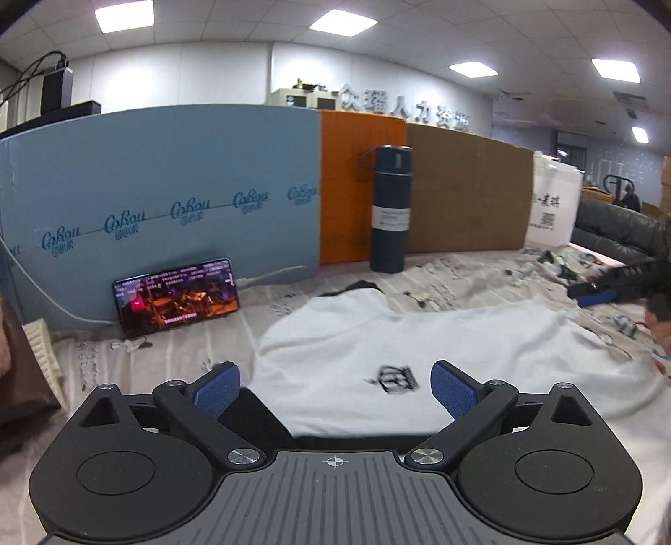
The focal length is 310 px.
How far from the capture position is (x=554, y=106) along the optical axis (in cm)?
397.4

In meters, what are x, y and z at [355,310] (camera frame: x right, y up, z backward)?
(0.020, -0.025, -0.355)

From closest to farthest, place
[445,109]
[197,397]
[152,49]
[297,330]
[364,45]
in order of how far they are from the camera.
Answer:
1. [197,397]
2. [297,330]
3. [152,49]
4. [364,45]
5. [445,109]

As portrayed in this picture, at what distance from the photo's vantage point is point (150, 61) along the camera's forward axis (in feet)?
7.953

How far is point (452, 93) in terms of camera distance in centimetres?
443.8

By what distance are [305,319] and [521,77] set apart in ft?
16.912

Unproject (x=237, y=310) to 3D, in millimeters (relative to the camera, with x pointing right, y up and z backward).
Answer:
(-129, -29, -387)

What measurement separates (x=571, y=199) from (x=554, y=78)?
164.23 inches

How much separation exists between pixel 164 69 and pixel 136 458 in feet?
13.483

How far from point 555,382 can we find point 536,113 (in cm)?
665.3

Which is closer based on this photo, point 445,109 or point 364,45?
point 364,45

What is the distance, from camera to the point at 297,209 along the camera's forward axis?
1.485 feet

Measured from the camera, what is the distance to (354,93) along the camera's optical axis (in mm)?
3764

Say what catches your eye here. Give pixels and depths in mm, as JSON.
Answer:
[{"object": "small dark chest logo", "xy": [394, 378], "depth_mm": 261}, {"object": "dark flask", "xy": [391, 210], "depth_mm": 498}]

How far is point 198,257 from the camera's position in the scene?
37.0cm

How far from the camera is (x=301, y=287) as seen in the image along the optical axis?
456 mm

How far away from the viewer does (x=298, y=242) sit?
1.541ft

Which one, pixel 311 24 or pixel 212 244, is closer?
pixel 212 244
